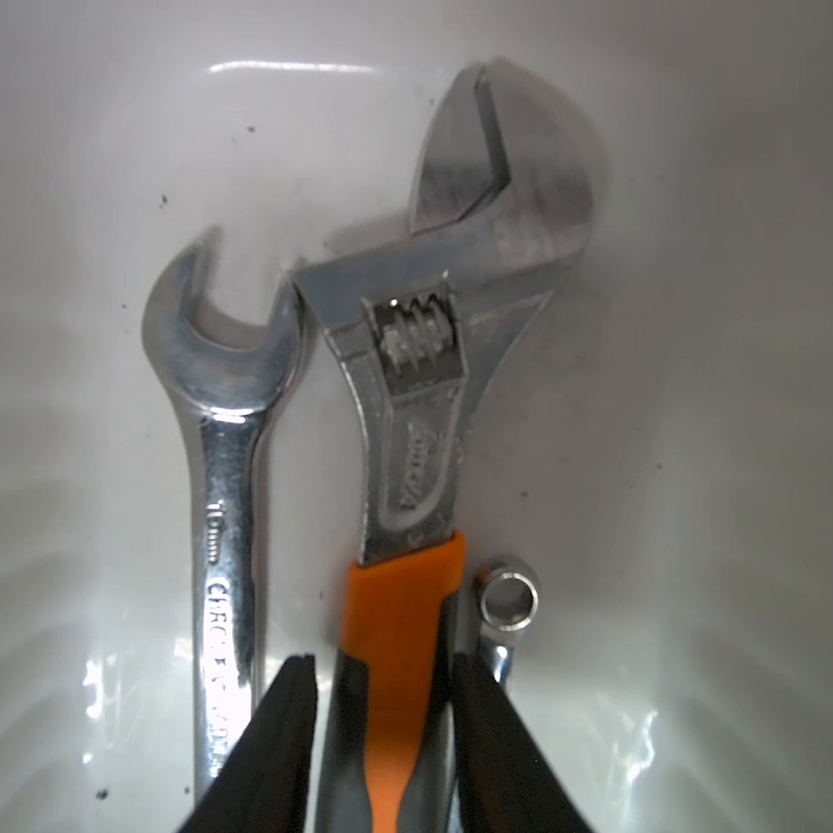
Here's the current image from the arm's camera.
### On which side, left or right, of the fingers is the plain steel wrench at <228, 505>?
left

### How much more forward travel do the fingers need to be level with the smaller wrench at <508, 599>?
16mm

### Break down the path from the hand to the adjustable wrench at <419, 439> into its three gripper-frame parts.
right: 9mm / up: 43mm / forward: 18mm

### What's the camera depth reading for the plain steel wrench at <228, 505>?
101mm

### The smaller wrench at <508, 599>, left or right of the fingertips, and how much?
right: 31mm

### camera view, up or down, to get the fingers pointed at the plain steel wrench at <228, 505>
up

